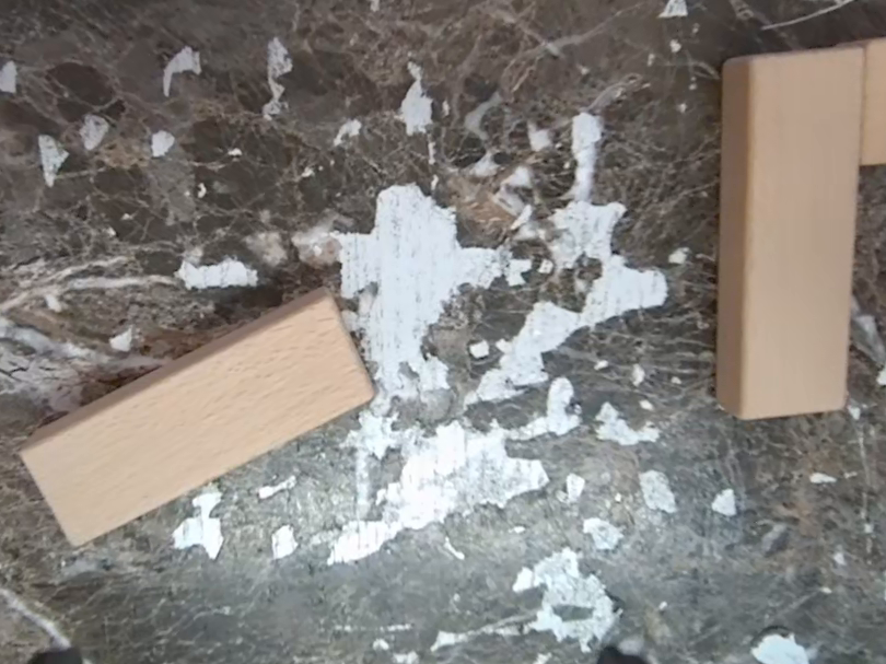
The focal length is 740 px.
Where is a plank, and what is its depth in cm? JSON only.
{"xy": [792, 100], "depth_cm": 18.3}
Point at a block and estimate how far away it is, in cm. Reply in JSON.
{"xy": [275, 377], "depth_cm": 18.9}
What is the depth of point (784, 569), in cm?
22.3
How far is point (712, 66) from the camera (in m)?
0.194
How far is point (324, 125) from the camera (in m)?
0.192
